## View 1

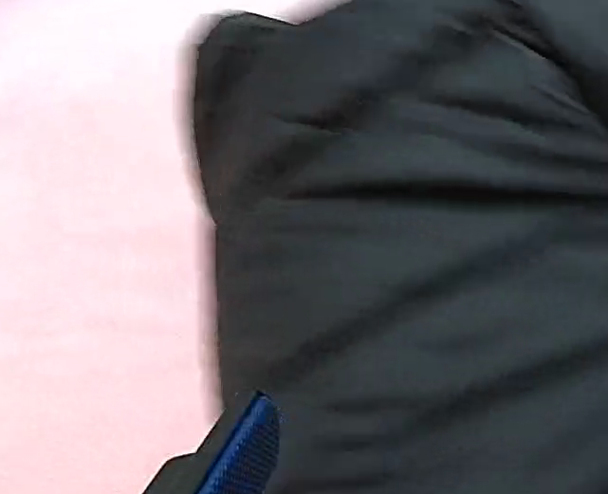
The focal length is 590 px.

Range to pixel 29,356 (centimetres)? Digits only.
30.1

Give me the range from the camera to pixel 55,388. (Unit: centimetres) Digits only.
28.1

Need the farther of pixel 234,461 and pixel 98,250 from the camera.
pixel 98,250

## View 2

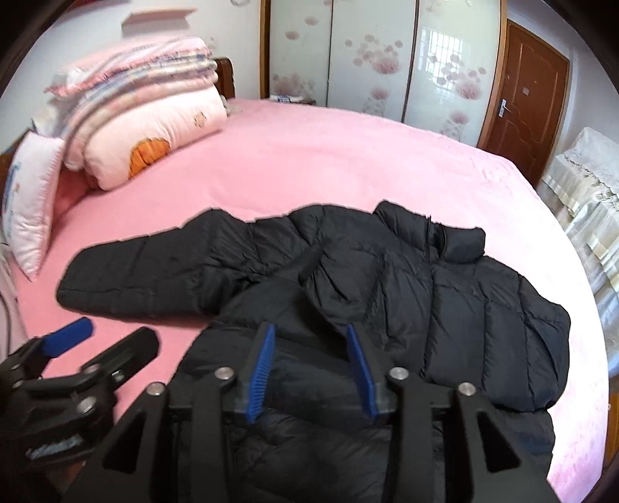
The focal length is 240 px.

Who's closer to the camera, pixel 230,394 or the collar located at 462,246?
pixel 230,394

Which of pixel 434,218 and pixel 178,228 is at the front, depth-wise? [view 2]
pixel 178,228

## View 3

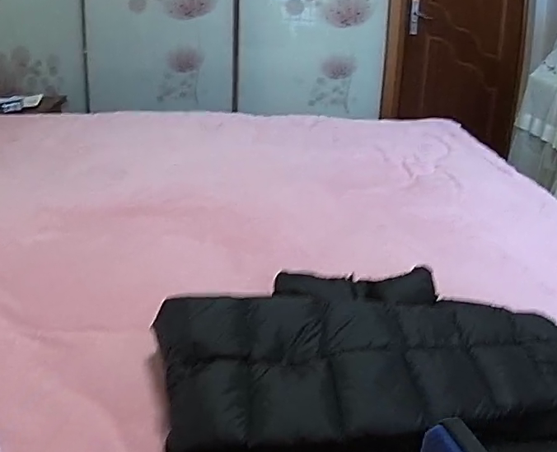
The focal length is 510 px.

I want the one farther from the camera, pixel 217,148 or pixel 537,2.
pixel 537,2

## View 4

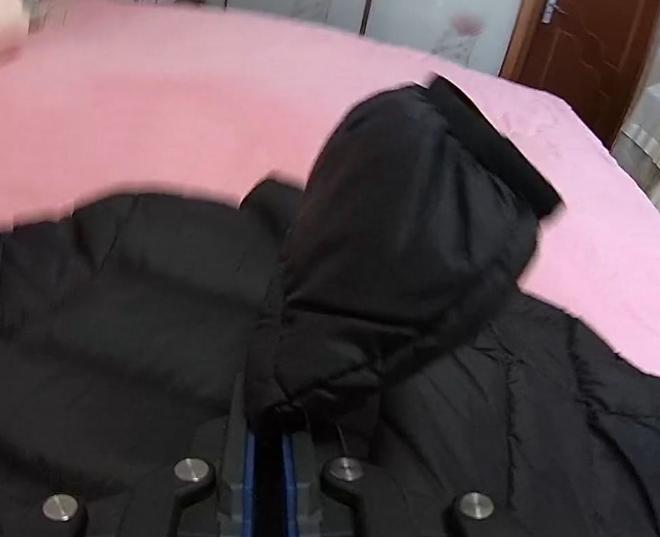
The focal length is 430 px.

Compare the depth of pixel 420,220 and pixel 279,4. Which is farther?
pixel 279,4

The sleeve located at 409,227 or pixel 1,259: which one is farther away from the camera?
pixel 1,259

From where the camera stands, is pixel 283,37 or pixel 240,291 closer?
pixel 240,291

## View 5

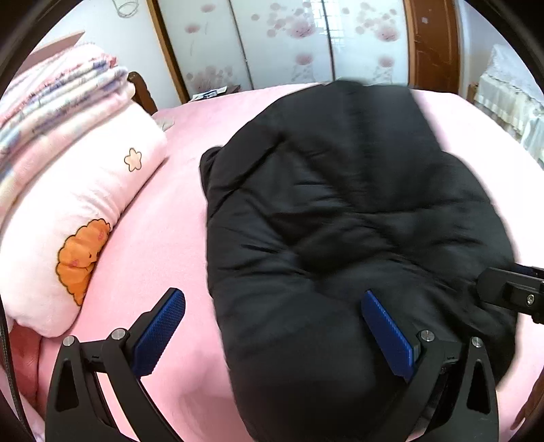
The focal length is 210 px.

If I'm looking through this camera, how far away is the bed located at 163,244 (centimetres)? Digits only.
32.6

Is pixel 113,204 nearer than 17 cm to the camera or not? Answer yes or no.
no

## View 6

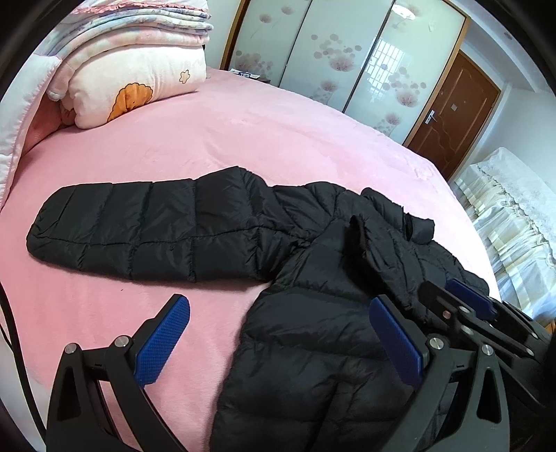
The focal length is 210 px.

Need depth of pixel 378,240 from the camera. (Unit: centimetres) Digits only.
29.1

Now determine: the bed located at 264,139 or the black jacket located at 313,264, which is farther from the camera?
bed

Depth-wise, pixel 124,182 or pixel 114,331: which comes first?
pixel 114,331

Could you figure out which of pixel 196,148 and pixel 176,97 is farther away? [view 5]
pixel 176,97

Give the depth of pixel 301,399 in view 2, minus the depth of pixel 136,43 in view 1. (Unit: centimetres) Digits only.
-47.8

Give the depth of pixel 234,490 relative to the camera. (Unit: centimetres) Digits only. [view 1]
9.7

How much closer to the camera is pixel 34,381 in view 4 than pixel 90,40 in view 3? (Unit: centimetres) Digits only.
197.6

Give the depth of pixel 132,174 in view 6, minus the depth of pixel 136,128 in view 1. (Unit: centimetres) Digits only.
-16.0

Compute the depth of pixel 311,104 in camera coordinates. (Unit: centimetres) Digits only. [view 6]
115.2

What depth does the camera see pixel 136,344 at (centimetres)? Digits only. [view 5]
6.5

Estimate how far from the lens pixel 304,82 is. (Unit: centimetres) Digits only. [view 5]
145.7

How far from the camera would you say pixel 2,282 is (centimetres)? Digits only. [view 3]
67.4

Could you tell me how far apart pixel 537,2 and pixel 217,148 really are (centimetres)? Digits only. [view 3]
258.5

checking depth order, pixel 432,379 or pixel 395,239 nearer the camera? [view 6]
pixel 432,379

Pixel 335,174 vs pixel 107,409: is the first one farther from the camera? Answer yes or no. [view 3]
yes

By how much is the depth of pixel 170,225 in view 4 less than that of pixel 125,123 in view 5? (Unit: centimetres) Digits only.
8.4

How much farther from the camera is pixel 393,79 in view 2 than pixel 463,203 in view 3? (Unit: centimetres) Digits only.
36.5

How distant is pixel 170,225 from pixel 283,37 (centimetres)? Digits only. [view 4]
96.6

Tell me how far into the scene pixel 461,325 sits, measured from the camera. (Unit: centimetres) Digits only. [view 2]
21.7

